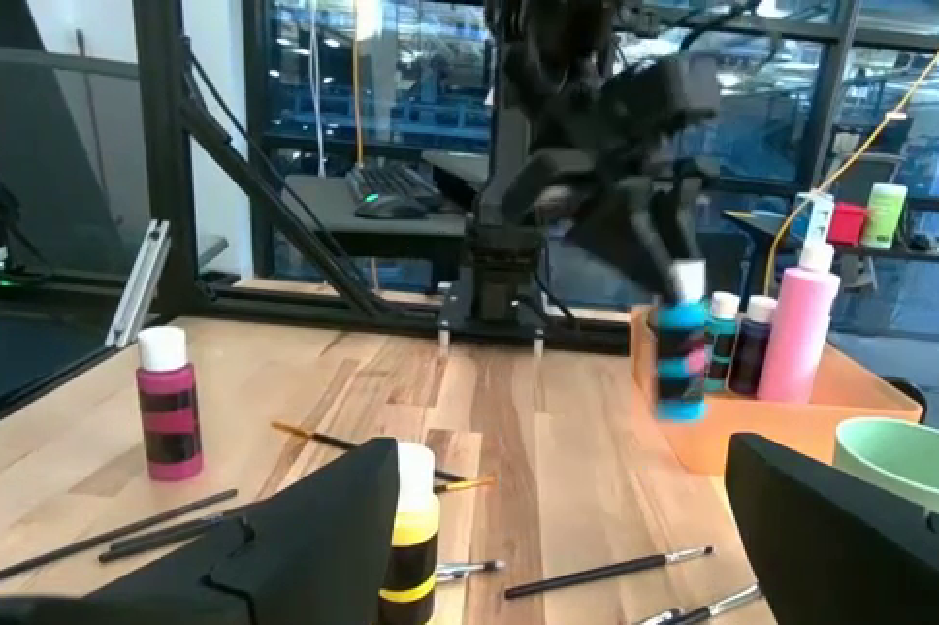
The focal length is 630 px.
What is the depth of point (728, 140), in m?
3.494
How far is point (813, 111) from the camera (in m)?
3.444
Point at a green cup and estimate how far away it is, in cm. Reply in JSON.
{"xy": [905, 457], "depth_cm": 35.1}
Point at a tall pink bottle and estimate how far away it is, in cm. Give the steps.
Position in the image: (809, 284)
Edge pixels: (775, 317), (826, 329)
Apparent span = √((826 − 775)² + (329 − 317)²) = 52 px
Real span ≈ 4.6 cm
Depth = focal length × real span ÷ apparent span = 630 × 4.6 ÷ 52 = 55.7 cm
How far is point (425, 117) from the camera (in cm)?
324.2
